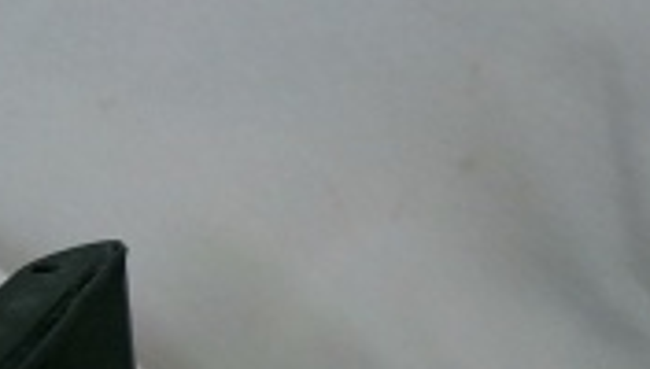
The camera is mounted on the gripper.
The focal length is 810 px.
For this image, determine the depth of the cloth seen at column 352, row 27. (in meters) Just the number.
0.157
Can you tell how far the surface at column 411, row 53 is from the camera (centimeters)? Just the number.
15.3
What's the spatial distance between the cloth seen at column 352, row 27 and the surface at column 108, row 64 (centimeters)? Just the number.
4.8
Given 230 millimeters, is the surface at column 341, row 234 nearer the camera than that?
Yes.
